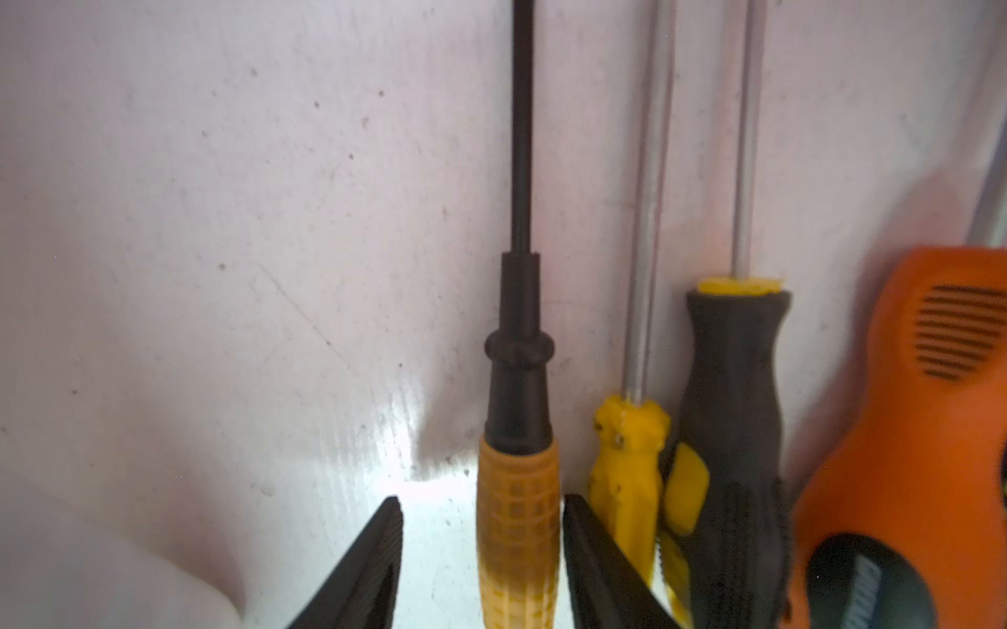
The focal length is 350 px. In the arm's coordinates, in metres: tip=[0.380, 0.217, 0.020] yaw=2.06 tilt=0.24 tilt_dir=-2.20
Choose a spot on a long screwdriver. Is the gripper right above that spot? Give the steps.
Long screwdriver: pixel (631, 420)
Where the gripper would land: (494, 515)
Gap right in the picture ≈ 0.032 m
Gap up in the picture ≈ 0.032 m
Picture right, in the arm's axes = (cos(yaw), sin(yaw)) = (cos(2.06), sin(2.06)) = (-0.470, 0.883)
Picture up, in the arm's axes = (-sin(yaw), cos(yaw)) = (-0.883, -0.470)
Move = gap right × picture right + gap up × picture up = 0.032 × (-0.470, 0.883) + 0.032 × (-0.883, -0.470) = (-0.043, 0.013) m
Target = tip + move = (0.380, 0.217) + (-0.043, 0.013) = (0.337, 0.230) m
Length of the move = √((-0.043)² + 0.013²) = 0.045 m
Lined up (within 0.02 m)? 0.045 ≥ 0.02, so no
